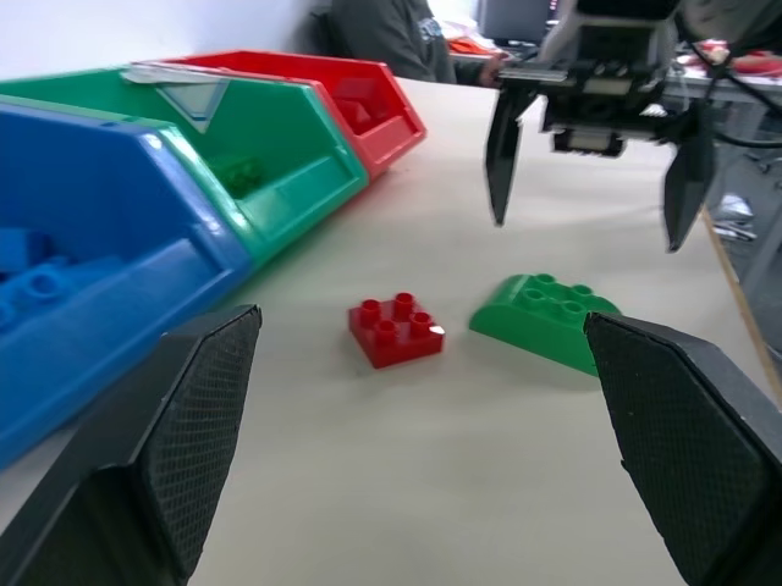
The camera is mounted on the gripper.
Horizontal direction for moving the red bin at (381,125) to the green block at (535,314)? (left/right) Answer: right
To get the red bin at (381,125) to the green block at (535,314), which way does it have to go in the frame: down or up? Answer: down
With the camera as the reference point, is the red bin at (381,125) closer or farther than the blue block at (148,256)? Answer: farther
which way does the small red block at (395,332) need to move to get to the blue block at (148,256)? left or right? Answer: left
For the red bin at (381,125) to reach the green block at (535,314), which depth direction relative to the camera is needed: farther or closer? Answer: closer
does moving the small red block at (395,332) to the red bin at (381,125) mean bringing it closer to the camera or farther from the camera? Answer: farther
To bring the blue block at (148,256) over to the red bin at (381,125), does the robot need to move it down or up in the image? Answer: up
